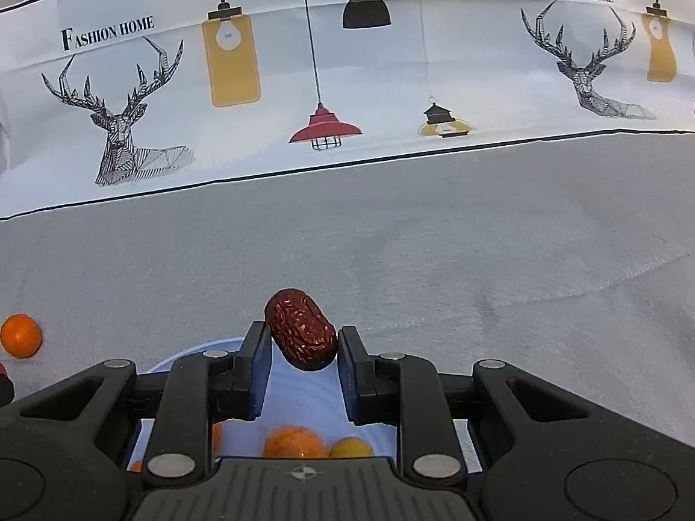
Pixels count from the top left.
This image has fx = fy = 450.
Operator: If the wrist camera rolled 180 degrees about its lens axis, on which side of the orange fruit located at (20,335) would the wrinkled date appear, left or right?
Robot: Left
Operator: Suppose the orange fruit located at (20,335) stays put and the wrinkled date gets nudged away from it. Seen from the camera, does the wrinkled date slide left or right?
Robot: Right
